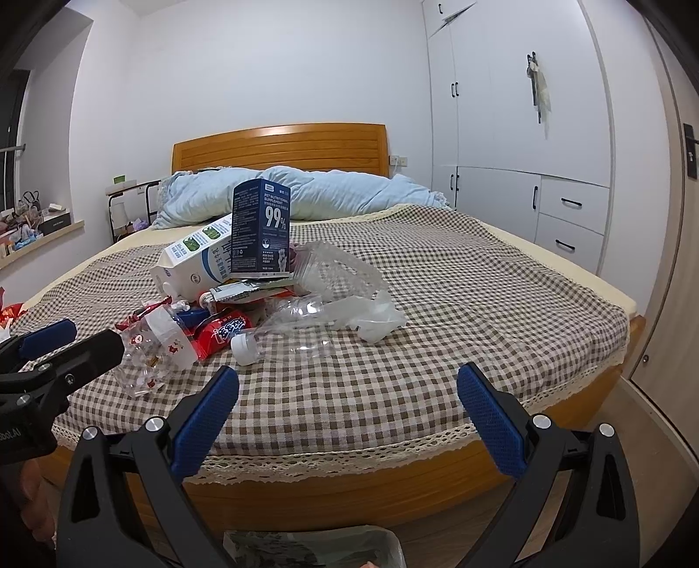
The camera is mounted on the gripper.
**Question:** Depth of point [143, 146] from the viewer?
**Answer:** It's 1.589 meters away.

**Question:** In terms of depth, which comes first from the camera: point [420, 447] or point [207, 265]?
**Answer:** Looks like point [420, 447].

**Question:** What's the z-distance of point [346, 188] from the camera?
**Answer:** Maybe 1.012 meters.

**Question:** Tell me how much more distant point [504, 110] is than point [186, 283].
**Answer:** Just about 0.758 meters.

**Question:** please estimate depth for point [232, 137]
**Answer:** Estimated at 1.732 meters.

